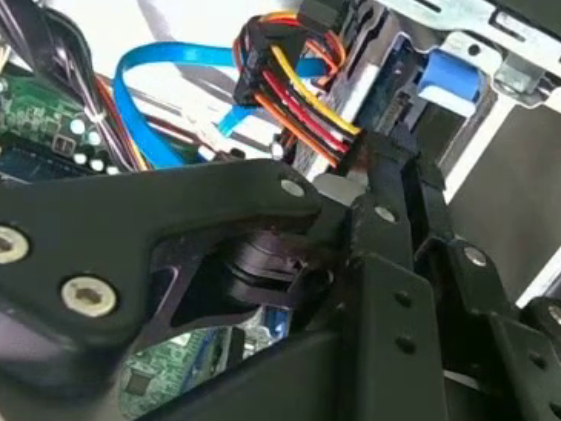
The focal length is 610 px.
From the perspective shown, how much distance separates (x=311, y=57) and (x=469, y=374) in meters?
0.152

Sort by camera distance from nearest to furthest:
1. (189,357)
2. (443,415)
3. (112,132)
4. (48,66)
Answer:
(443,415) < (48,66) < (112,132) < (189,357)

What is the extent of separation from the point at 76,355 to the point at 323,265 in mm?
54

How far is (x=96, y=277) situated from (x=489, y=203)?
0.247 meters

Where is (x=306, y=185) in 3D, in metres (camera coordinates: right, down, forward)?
(0.005, -0.005, 0.114)

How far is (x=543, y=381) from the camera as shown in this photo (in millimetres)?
84

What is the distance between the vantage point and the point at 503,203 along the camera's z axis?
0.272 metres

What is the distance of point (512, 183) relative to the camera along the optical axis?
271 millimetres

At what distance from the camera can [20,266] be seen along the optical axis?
2.81 inches

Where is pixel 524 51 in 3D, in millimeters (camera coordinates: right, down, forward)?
(63, -41, 152)

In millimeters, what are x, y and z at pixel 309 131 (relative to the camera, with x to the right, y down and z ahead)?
(8, -21, 162)

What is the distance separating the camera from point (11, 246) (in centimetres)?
7.3

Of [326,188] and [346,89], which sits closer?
[326,188]

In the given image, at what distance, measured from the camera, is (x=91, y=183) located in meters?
0.089

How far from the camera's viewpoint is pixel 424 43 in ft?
0.544

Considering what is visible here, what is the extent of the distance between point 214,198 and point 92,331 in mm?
35

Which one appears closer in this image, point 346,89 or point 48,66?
point 346,89

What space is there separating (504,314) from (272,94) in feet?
0.283

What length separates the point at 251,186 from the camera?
10.6 centimetres

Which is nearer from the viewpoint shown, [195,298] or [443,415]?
[443,415]

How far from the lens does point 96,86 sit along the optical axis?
26.7cm

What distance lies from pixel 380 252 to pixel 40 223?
0.172ft

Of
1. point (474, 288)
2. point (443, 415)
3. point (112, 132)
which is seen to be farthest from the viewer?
point (112, 132)
